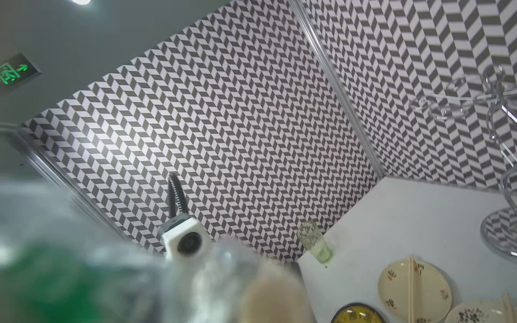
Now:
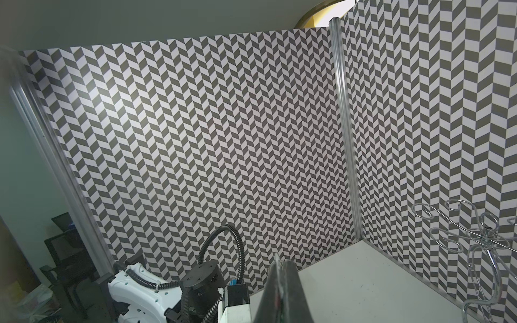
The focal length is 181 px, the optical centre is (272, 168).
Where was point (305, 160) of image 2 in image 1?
[300, 122]
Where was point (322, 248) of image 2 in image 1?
[347, 200]
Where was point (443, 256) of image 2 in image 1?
[470, 150]
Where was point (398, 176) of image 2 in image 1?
[395, 92]
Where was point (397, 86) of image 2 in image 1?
out of view
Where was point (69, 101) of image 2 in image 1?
[75, 150]
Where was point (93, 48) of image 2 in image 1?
[74, 96]
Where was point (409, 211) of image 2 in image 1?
[419, 122]
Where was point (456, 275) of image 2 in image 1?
[490, 163]
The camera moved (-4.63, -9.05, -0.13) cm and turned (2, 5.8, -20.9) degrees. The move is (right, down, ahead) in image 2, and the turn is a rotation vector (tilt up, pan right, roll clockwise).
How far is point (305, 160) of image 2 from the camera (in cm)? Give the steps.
Match in image 1: (300, 122)
Lens distortion: small
With the camera's turn undone = (300, 122) rotated by (-2, -5.8, 20.9) degrees = (295, 139)
Shift in y = 139 - 160 = -21 px
Pixels from centre = 139 - 168 = -29 px
Depth = (focal length * move down - pixels from centre * move ahead) / shift = (181 * (-9.05) - (-29) * (-0.13)) / (-21) = (-1638.05 - 3.77) / (-21) = -1641.82 / (-21) = 78.2 cm
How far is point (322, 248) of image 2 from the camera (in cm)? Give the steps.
Match in image 1: (347, 200)
Lens distortion: small, but non-square pixels can throw off triangulation
Depth by eye: about 87.9 cm
